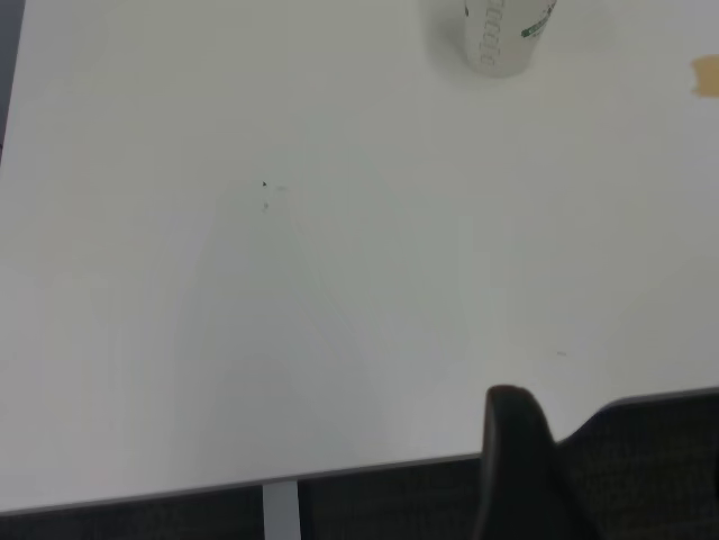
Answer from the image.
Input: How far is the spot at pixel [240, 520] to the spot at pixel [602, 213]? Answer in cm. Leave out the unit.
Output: 109.4
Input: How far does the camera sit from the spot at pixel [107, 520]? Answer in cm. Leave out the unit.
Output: 140.4
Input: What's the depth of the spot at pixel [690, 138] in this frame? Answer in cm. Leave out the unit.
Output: 58.3
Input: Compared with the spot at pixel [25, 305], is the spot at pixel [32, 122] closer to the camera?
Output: No
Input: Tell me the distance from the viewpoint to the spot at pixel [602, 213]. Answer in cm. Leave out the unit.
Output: 55.4
